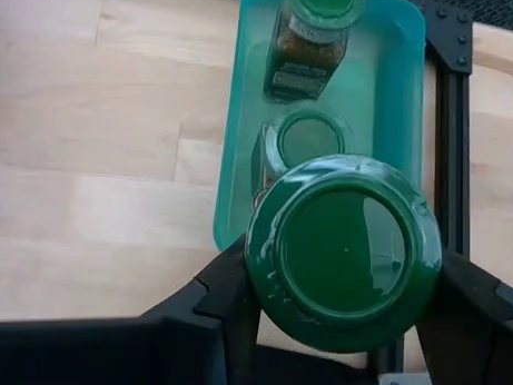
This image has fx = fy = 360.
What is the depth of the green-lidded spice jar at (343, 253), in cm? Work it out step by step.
True size ≈ 4.4 cm
Edge pixels: (299, 165), (387, 341)
Apparent size = √((387 - 299)² + (341 - 165)²) = 197 px
Distance = focal length × true size / apparent size = 360 × 4.4 / 197 = 8.0 cm
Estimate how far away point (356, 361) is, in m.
0.261
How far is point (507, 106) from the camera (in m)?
0.339
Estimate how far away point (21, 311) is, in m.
0.229
